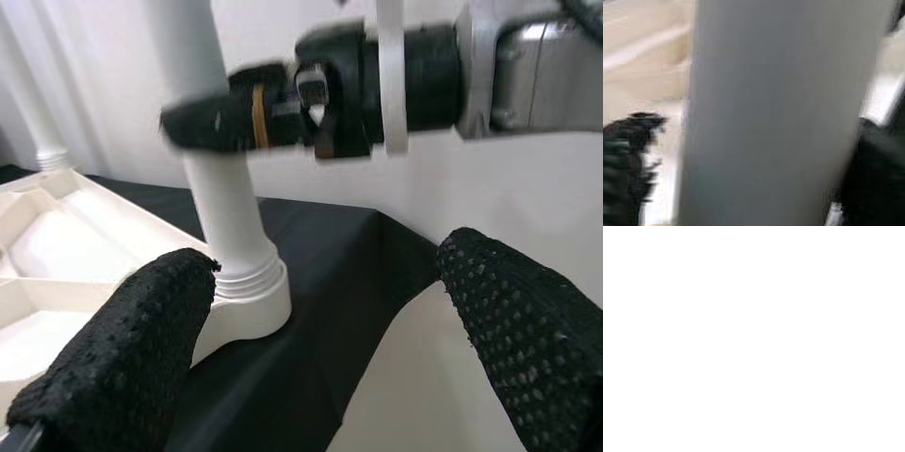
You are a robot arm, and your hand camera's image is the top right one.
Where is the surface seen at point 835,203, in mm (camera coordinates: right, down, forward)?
(16, 18, 91)

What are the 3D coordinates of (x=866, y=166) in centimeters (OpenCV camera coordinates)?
(2.0, 1.0, 8.2)

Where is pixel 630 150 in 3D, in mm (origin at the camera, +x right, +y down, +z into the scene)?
(-21, 7, 76)

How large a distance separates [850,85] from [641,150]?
0.04m

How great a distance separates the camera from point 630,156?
76 mm

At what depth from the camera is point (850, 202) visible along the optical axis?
0.276 feet

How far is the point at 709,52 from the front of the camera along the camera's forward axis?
2.91 inches

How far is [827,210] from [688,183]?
0.03m

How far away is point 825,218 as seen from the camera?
0.294 ft

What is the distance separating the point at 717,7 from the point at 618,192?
3.3cm

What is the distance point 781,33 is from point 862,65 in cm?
1.6

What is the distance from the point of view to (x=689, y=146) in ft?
0.27

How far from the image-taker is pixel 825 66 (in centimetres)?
7.2

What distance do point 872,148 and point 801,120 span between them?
1.7 centimetres

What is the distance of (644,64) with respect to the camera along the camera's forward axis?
37.5 centimetres

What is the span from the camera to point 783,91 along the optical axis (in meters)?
0.07

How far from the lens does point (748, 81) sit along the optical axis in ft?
0.23
